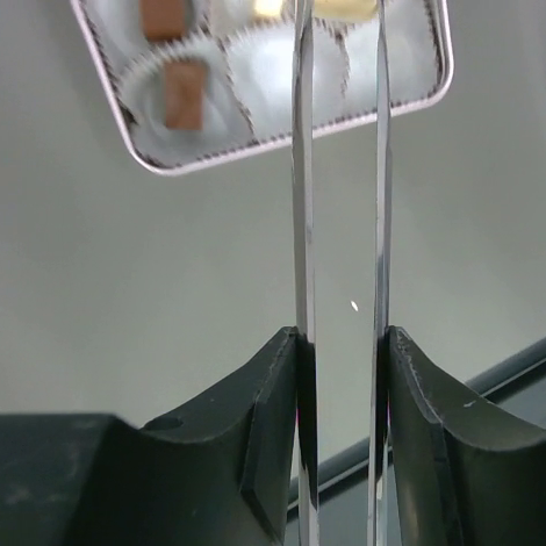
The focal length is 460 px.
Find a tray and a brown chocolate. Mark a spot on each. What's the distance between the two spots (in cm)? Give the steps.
Tray: pixel (365, 116), depth ≈ 25.6 cm
Brown chocolate: pixel (185, 76), depth ≈ 24.5 cm
Gap across the image ≈ 10.0 cm
Depth gap = 25.6 - 24.5 = 1.1 cm
Distance = sqrt(gap across the image^2 + depth gap^2) = sqrt(10.0^2 + 1.1^2) = 10.1 cm
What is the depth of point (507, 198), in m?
0.351
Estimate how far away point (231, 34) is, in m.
0.238
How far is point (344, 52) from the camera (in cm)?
25.7
